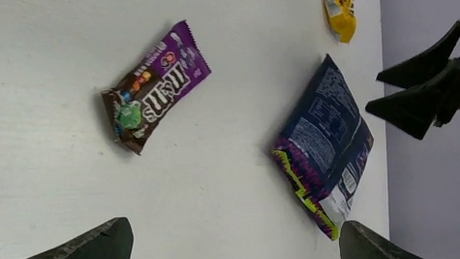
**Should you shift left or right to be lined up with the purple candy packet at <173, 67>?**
left

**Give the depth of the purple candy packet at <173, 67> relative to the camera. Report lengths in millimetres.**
366

